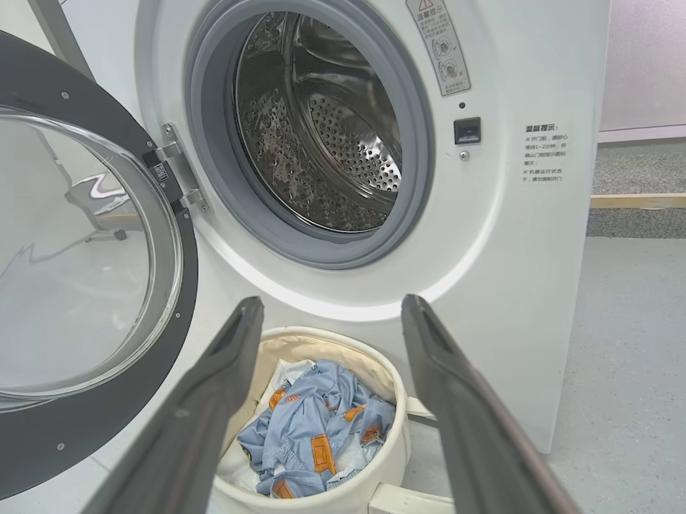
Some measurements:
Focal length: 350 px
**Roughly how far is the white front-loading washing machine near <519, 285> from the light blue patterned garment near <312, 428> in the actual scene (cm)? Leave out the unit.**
28.4

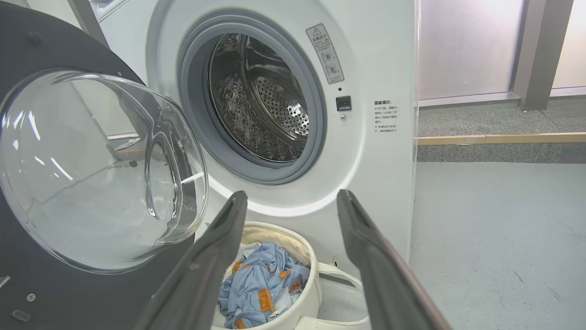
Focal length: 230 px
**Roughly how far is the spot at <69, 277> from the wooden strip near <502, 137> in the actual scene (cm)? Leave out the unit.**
120.6

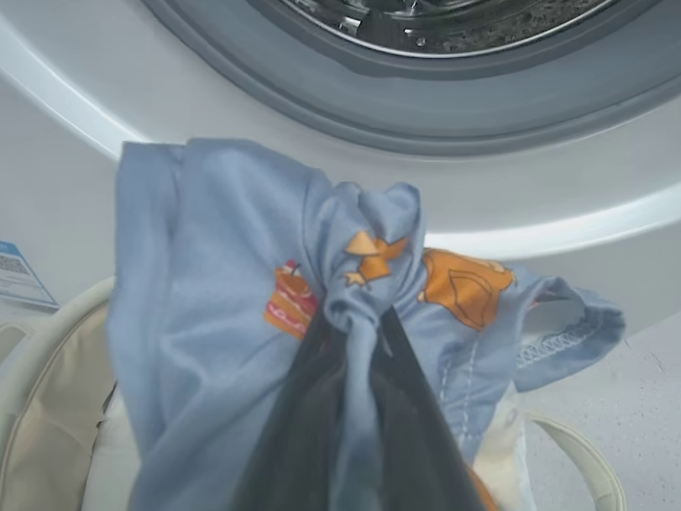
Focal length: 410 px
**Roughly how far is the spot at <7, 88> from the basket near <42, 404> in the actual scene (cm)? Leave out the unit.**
17.5

